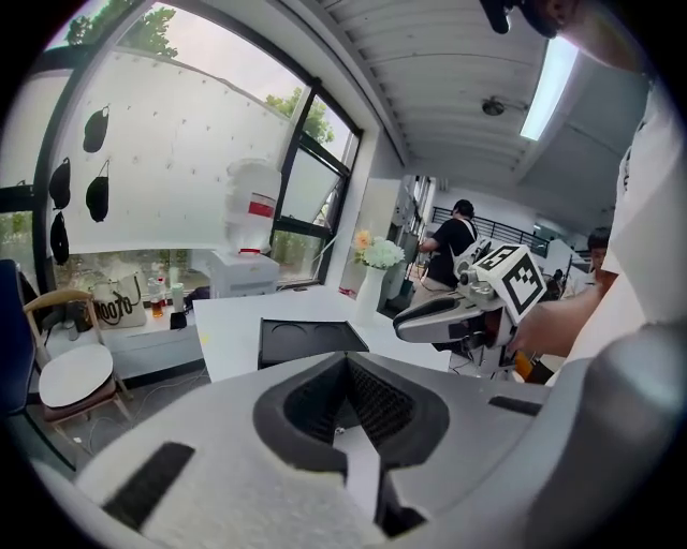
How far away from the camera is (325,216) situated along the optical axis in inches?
79.25

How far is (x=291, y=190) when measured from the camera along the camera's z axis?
147.2 centimetres

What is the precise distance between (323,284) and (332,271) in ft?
0.77

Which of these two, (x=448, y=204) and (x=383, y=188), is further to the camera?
(x=448, y=204)

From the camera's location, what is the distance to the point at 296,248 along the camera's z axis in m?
1.88

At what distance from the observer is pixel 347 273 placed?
6.695ft

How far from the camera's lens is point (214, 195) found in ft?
3.04

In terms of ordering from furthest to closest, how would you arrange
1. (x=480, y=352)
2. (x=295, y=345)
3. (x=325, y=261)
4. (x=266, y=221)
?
(x=325, y=261) → (x=266, y=221) → (x=295, y=345) → (x=480, y=352)

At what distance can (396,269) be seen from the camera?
246.4 centimetres

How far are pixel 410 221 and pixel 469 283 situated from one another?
2.42 metres

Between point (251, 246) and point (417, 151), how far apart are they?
3183 mm

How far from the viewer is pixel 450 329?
6.45 inches

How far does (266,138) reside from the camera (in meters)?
1.06

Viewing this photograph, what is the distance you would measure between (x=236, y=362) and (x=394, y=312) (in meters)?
2.60

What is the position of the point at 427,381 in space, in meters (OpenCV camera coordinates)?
(0.038, 0.050, 0.061)

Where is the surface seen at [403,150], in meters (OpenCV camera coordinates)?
(1.017, -2.094, 2.295)

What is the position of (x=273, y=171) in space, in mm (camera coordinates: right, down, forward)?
(-360, -523, 713)

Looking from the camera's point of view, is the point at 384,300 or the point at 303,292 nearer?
the point at 303,292

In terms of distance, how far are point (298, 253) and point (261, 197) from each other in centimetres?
126.5

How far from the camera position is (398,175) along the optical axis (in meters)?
2.62

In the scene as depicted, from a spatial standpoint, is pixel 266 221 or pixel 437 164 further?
pixel 437 164

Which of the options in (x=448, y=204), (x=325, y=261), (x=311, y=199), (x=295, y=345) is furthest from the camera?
(x=448, y=204)

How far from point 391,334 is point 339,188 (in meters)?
1.94
